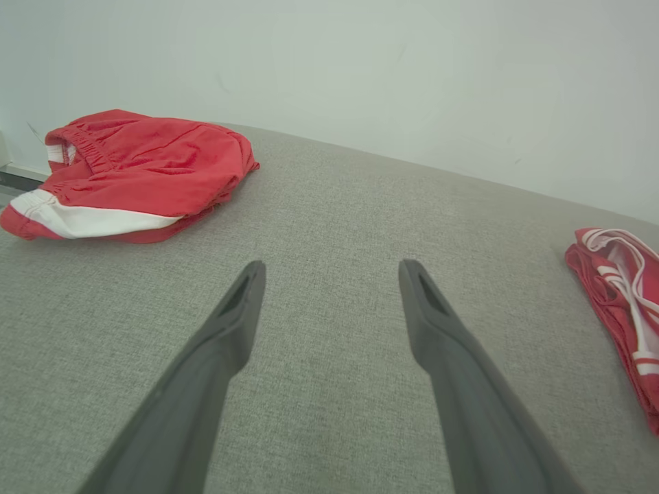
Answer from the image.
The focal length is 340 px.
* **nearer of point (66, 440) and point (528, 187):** Point (66, 440).
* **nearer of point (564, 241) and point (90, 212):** Point (90, 212).
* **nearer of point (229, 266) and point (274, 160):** Point (229, 266).
